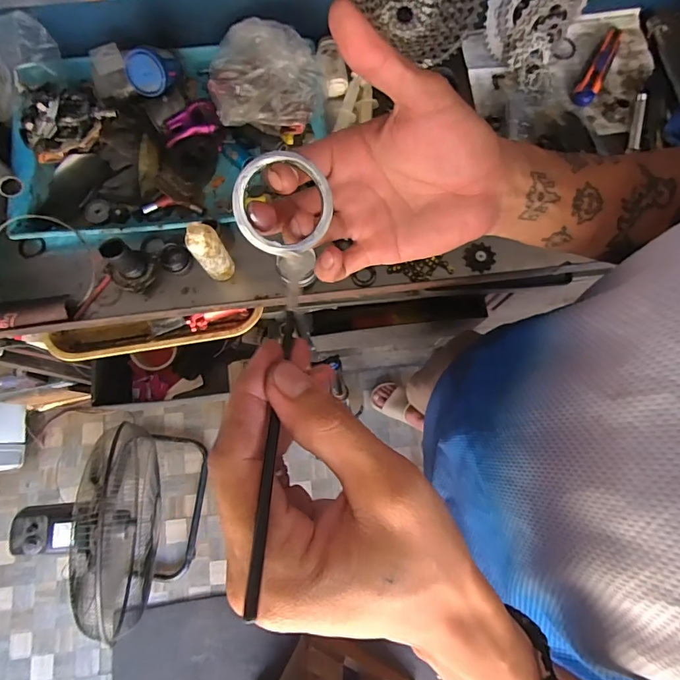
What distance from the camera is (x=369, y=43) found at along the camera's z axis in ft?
0.694

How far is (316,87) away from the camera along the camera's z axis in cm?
60.9

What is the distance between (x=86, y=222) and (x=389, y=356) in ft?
2.848

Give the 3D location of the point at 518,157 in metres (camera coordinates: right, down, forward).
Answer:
(0.114, -0.116, 0.274)

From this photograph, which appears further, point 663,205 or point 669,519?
point 663,205

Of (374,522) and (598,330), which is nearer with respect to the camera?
(374,522)

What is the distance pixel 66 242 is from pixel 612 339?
695mm

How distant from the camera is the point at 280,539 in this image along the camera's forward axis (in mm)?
143

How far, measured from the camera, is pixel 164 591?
4.332 feet

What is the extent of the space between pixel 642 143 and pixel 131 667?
1762 millimetres

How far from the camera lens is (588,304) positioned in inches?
11.05

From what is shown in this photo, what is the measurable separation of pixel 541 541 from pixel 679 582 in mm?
98

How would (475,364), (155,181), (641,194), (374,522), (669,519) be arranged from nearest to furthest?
(374,522)
(669,519)
(641,194)
(475,364)
(155,181)

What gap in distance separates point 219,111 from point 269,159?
481 millimetres

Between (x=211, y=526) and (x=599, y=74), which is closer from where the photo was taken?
(x=599, y=74)

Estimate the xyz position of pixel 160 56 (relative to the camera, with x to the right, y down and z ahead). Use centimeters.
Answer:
(-23.9, -37.7, 57.3)

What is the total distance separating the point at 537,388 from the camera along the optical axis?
11.73 inches

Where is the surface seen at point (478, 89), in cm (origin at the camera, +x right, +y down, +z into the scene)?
(21.7, -39.3, 67.3)

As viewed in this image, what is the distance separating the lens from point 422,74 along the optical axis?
0.225m

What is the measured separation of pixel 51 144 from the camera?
1.971ft

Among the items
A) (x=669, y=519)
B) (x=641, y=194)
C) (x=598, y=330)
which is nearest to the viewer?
(x=669, y=519)

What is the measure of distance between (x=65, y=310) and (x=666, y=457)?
650 mm

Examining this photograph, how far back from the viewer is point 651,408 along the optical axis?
0.673 ft
